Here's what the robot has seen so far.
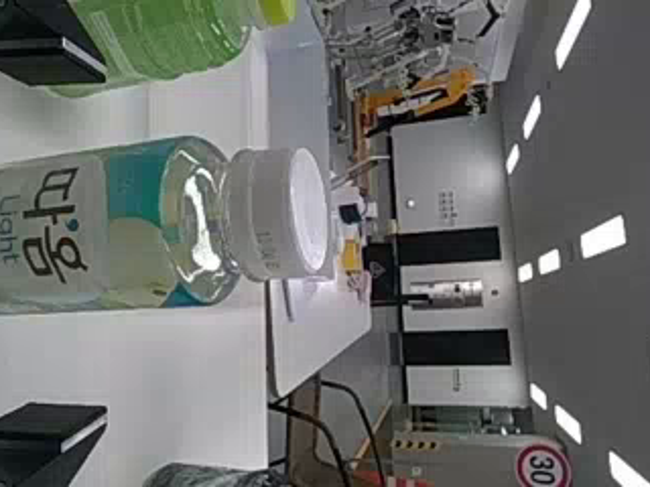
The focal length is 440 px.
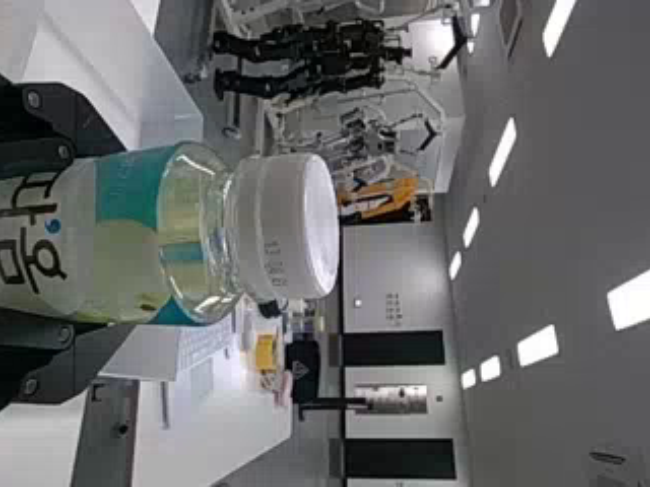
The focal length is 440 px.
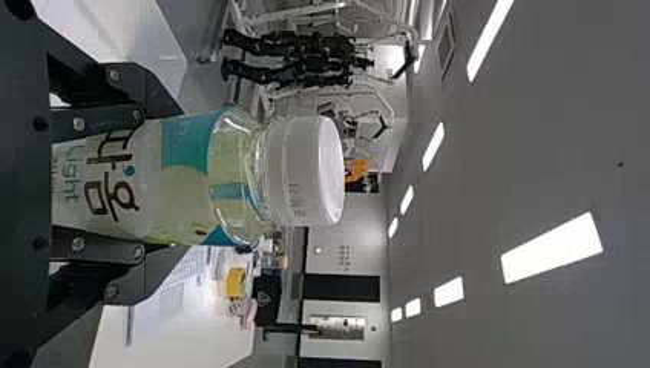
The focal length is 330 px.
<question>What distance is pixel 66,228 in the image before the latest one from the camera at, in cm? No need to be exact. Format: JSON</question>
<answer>{"result_cm": 12}</answer>
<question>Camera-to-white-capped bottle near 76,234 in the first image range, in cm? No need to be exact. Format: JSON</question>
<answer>{"result_cm": 13}</answer>
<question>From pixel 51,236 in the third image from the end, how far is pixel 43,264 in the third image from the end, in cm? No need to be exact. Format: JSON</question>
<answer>{"result_cm": 1}</answer>
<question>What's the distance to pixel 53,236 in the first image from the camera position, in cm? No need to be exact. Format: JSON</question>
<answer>{"result_cm": 13}</answer>
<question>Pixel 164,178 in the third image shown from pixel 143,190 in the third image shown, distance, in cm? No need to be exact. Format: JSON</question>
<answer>{"result_cm": 1}</answer>
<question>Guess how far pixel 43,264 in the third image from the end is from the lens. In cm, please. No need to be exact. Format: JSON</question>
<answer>{"result_cm": 13}</answer>
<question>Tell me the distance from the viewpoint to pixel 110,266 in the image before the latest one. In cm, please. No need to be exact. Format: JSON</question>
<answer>{"result_cm": 12}</answer>
